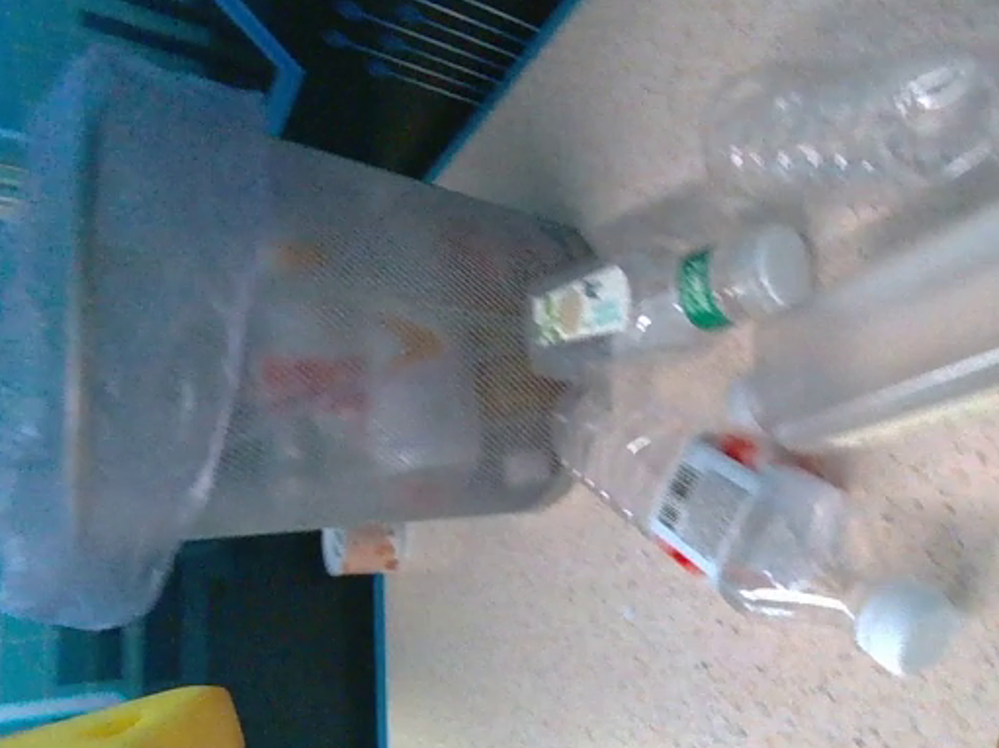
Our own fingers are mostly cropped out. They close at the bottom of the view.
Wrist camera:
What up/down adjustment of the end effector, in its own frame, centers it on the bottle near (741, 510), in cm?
The gripper should go 8.3 cm down.
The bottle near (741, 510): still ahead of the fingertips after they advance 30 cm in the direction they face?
No.
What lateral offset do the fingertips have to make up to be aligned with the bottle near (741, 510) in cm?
Close to 5.0 cm right.
